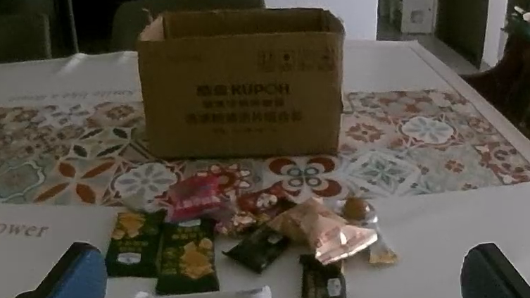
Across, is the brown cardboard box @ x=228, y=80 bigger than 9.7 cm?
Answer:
Yes
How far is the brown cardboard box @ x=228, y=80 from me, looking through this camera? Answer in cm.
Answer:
47.5
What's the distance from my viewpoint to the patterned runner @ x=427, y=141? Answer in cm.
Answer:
55.2
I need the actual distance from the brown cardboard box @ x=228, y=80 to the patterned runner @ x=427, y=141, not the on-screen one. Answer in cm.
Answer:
27.1
